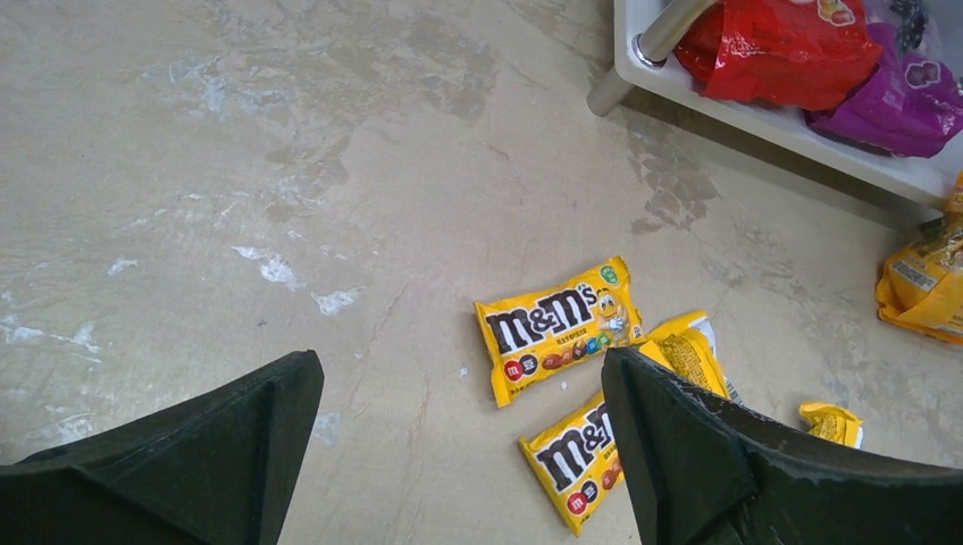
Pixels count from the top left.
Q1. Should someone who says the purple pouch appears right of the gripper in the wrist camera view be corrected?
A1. No.

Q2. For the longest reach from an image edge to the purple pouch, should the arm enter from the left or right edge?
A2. Left.

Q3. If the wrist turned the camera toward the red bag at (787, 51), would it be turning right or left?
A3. Right.

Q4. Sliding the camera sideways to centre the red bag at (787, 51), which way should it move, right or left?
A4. Right.

